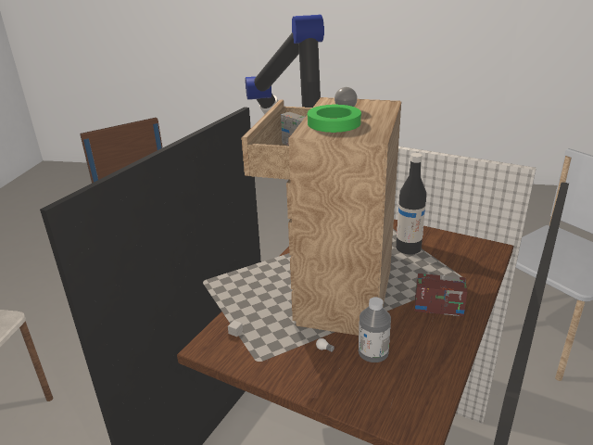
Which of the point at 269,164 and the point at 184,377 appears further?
the point at 184,377

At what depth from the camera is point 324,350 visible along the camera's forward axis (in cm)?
122.9

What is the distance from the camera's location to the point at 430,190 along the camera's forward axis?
1.772 m

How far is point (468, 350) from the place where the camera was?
1.214 m

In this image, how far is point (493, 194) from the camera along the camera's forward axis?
5.486 ft

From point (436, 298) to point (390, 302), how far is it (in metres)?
0.124

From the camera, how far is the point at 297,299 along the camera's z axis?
126.6cm

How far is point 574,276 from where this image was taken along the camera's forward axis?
85.99 inches

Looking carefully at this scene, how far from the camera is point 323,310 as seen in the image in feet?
4.137

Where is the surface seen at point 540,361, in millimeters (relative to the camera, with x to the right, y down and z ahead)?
(1109, 629, 2404)

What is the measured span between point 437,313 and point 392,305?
0.375ft

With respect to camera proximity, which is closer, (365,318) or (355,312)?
(365,318)

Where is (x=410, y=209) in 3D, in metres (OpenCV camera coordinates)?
(0.324, -0.035, 1.500)

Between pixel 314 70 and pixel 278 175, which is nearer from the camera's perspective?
pixel 278 175

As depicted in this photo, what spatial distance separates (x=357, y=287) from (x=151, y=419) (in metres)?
0.959

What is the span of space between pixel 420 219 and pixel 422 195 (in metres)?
0.076

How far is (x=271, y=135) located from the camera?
1.242 meters
